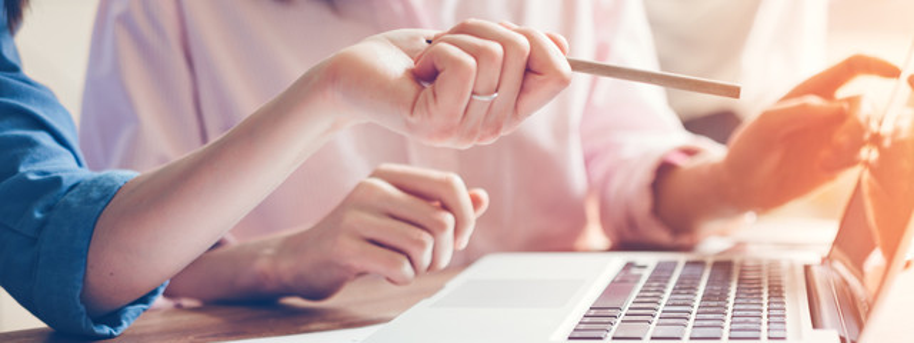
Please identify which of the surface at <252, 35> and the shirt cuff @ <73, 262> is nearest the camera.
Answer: shirt cuff @ <73, 262>
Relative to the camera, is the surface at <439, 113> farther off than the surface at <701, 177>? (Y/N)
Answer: N
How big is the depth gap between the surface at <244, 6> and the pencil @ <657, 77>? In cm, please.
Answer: 30.8
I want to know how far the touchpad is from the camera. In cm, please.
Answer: 69.6
